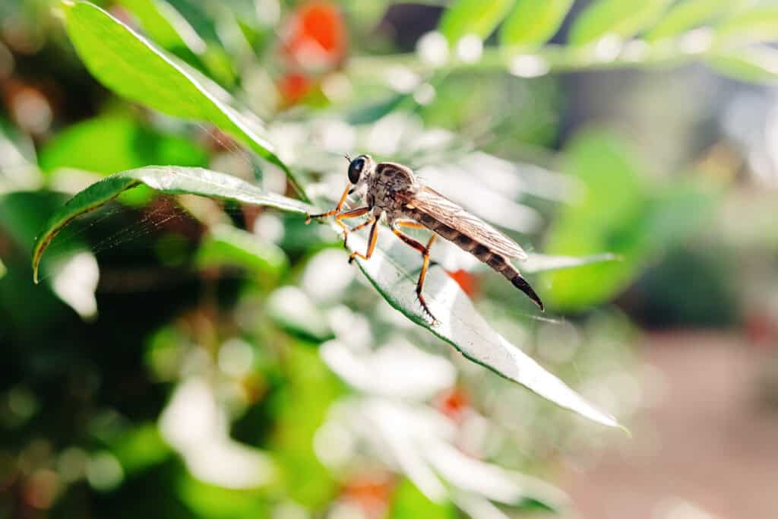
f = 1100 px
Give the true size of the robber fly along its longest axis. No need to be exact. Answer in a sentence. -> The overall length of the robber fly works out to 25 millimetres.
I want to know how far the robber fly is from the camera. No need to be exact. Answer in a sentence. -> Along the camera's viewing axis, the robber fly is 120 millimetres out.
